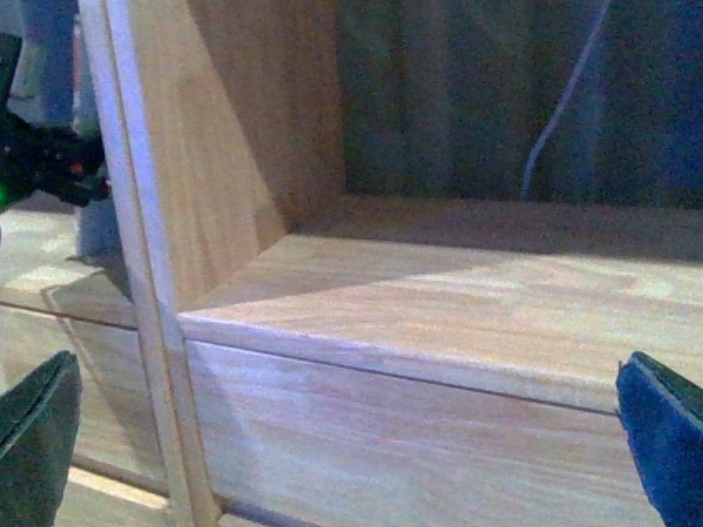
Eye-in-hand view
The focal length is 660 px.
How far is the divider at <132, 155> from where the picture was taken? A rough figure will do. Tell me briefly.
Approximately 408 mm.
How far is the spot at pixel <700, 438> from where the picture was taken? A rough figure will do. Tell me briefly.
Approximately 88 mm.
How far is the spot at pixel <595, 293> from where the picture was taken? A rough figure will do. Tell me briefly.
Approximately 449 mm.
